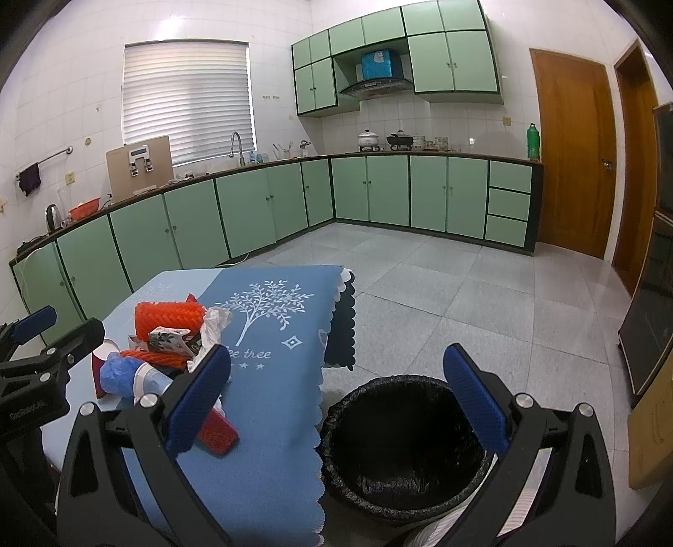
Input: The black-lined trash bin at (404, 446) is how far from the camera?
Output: 22.0 inches
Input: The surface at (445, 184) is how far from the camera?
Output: 77.0 inches
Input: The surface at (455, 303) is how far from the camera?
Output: 50.5 inches
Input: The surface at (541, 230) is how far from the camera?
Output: 74.9 inches
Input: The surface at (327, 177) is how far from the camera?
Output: 104.6 inches
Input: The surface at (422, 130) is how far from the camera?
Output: 91.0 inches
